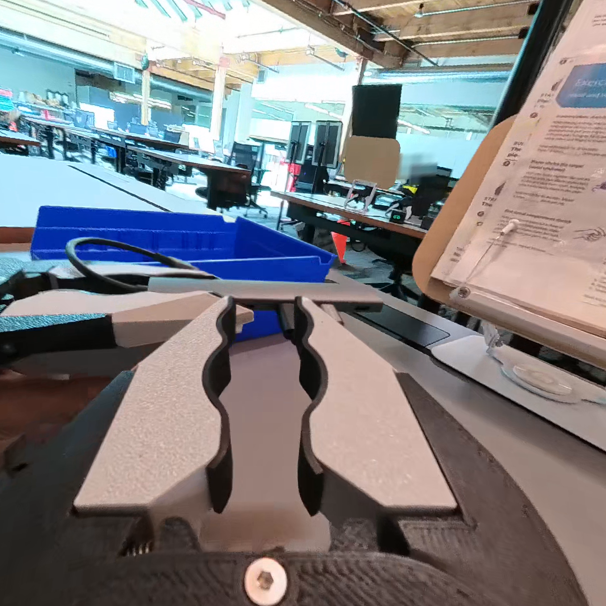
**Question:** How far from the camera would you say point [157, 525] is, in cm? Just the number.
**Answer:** 5.8

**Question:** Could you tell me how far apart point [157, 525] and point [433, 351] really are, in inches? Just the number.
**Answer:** 19.0

